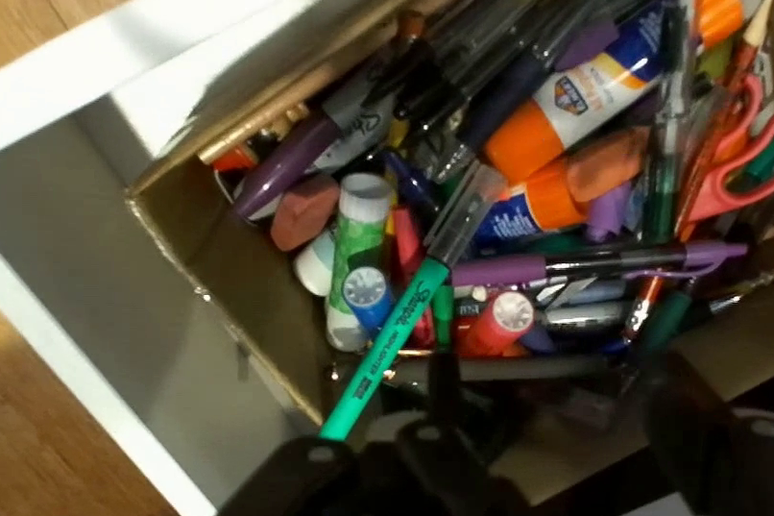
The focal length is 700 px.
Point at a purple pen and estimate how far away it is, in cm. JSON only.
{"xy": [504, 270], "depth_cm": 28.2}
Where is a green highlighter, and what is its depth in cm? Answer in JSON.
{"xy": [483, 184], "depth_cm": 27.3}
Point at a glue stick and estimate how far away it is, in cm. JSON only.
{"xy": [586, 92], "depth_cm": 26.4}
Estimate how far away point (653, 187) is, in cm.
27.7
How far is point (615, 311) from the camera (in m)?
0.331
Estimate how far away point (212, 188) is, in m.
0.267
